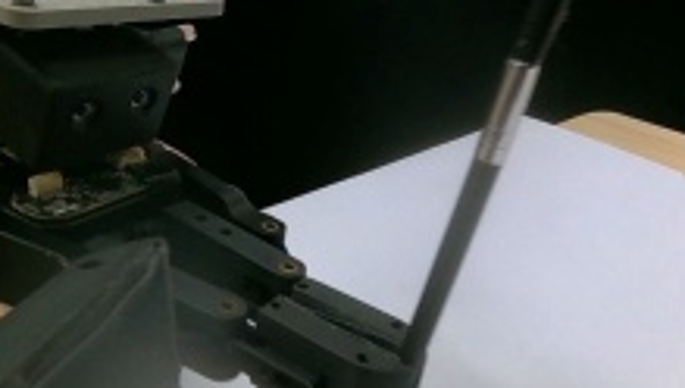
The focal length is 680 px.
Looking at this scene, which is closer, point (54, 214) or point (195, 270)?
point (54, 214)

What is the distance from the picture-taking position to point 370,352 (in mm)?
158

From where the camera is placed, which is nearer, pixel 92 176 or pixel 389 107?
pixel 92 176

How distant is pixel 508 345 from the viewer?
0.352 meters

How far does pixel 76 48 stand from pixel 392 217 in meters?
0.348

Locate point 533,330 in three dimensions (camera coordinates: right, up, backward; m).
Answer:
(0.104, -0.074, -0.358)

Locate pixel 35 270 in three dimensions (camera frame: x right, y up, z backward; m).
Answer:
(-0.072, -0.018, -0.169)

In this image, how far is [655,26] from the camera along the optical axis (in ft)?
4.035

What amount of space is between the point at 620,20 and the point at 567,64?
0.424 feet

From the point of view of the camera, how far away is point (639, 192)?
467 mm

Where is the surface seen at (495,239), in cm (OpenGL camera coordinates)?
(10.4, -3.0, -44.9)

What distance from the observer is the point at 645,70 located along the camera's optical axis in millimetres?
1255

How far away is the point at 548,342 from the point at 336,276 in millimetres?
152

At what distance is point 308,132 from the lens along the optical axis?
1068 millimetres

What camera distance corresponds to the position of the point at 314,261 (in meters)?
0.469

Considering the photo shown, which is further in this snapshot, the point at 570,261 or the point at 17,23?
the point at 570,261

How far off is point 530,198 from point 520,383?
19.7cm

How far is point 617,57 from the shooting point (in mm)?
1232

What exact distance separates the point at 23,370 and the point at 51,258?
4.34 inches

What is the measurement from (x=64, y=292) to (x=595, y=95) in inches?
50.79

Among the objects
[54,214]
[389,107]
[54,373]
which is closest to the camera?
[54,373]

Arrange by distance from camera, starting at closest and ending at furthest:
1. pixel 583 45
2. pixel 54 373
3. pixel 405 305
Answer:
pixel 54 373
pixel 405 305
pixel 583 45

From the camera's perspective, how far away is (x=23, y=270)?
0.560ft
